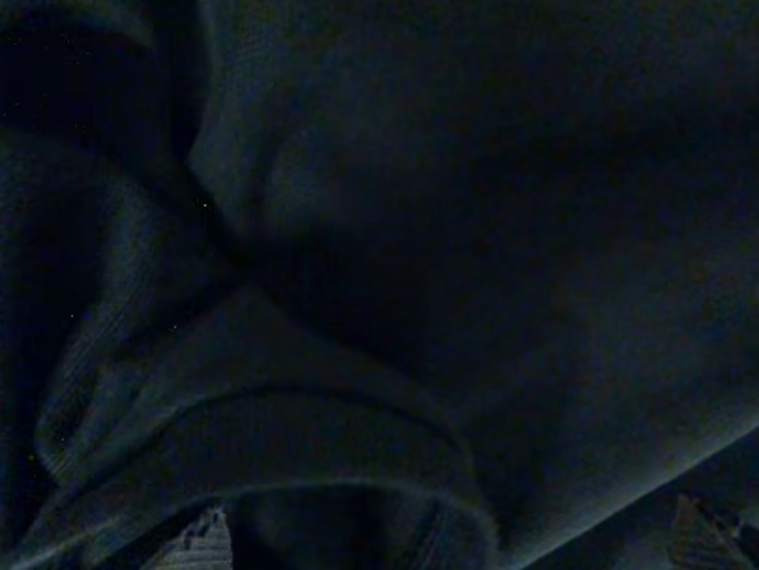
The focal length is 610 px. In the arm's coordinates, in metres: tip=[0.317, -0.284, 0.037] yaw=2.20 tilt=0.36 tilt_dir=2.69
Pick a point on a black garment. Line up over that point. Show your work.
Black garment: at (422, 265)
Going straight down, the gripper lands at: (441, 513)
Offset right in the picture ≈ 0.008 m, after correcting for the viewing angle (in raw pixels, the point is left of the landing spot)
Offset up in the picture ≈ 0.033 m
Picture right, in the arm's axes = (cos(yaw), sin(yaw)) = (cos(2.20), sin(2.20)) = (-0.589, 0.808)
Picture up, in the arm's axes = (-sin(yaw), cos(yaw)) = (-0.808, -0.589)
Move = offset right × picture right + offset up × picture up = 0.008 × (-0.589, 0.808) + 0.033 × (-0.808, -0.589) = (-0.031, -0.013) m
Target = tip + move = (0.317, -0.284) + (-0.031, -0.013) = (0.286, -0.297) m
Distance to move = √((-0.031)² + (-0.013)²) = 0.034 m
Lined up already (within 0.02 m)? 0.034 ≥ 0.02, so no
